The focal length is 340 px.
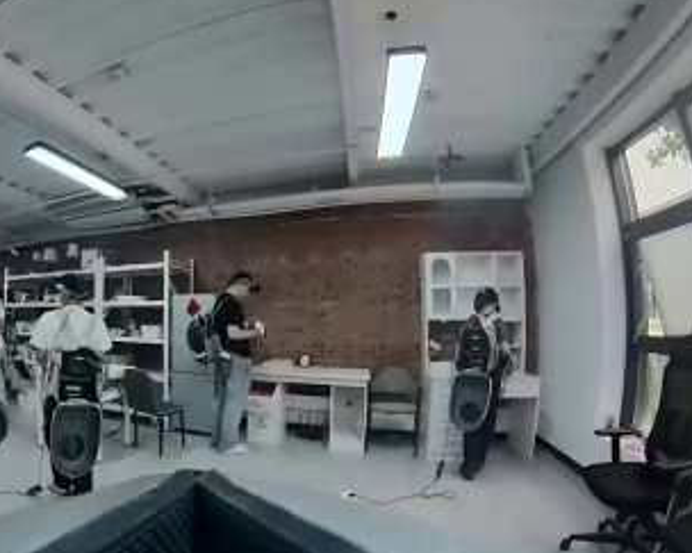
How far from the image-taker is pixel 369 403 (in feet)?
11.473

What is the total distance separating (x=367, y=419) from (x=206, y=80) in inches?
129.35

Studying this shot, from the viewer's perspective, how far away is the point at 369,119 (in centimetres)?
301.6

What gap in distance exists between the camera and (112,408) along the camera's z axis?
3.307 m

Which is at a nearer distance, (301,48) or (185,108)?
(301,48)

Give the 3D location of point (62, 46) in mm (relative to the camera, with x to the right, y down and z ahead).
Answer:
(-1542, -1507, 1419)

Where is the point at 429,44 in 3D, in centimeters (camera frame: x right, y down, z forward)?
(62.3, -145.0, 214.9)

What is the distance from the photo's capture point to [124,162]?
2.702 m

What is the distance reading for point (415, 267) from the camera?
4.044 metres

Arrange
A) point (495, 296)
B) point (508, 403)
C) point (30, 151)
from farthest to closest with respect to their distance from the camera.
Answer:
1. point (508, 403)
2. point (495, 296)
3. point (30, 151)

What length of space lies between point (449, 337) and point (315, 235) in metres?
1.848

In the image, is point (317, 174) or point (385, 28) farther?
point (317, 174)

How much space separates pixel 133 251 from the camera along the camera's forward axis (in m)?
4.211

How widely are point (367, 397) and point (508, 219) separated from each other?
2485mm

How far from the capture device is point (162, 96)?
2.222 m

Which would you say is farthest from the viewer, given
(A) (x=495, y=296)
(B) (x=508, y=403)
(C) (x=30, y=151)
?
(B) (x=508, y=403)

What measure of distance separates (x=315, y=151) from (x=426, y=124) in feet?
3.561

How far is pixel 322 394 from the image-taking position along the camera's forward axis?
377.8 centimetres

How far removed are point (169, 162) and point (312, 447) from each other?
336.2 cm

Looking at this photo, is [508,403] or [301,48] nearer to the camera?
[301,48]

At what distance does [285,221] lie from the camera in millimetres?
4159

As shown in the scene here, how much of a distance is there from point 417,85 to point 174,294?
336.7 centimetres

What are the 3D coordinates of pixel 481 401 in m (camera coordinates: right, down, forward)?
(1.143, 0.971, 2.868)
